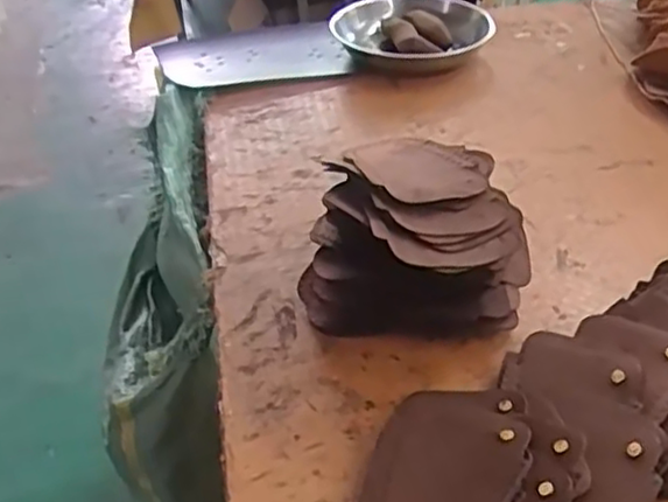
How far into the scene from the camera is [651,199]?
2.302ft

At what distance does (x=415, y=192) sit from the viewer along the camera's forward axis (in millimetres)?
533

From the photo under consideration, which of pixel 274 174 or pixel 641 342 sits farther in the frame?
pixel 274 174

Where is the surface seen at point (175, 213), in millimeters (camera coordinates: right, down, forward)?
(-152, -37, 752)

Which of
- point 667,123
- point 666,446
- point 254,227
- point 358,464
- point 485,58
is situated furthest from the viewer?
point 485,58

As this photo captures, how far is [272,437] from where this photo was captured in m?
0.516

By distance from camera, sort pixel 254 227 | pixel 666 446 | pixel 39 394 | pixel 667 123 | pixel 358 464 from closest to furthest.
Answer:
1. pixel 666 446
2. pixel 358 464
3. pixel 254 227
4. pixel 667 123
5. pixel 39 394

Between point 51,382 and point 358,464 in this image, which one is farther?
point 51,382

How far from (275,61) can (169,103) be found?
180 millimetres

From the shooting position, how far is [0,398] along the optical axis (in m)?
1.525

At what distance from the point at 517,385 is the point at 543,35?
2.101 feet

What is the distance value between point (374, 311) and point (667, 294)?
20.7 cm

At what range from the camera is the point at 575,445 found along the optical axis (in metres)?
0.450

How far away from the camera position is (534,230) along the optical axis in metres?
0.667

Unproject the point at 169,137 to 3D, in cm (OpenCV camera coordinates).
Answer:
(-17.9, -12.4, 84.6)

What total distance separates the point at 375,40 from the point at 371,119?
20.0cm

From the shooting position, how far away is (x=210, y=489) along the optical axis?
773mm

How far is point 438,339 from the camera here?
0.571m

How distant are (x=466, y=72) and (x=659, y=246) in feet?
1.189

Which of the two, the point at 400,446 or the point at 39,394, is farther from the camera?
the point at 39,394

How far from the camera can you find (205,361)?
688mm

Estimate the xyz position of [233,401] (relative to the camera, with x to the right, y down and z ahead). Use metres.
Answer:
(-0.069, 0.104, 0.546)

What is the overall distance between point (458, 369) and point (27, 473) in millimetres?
1053
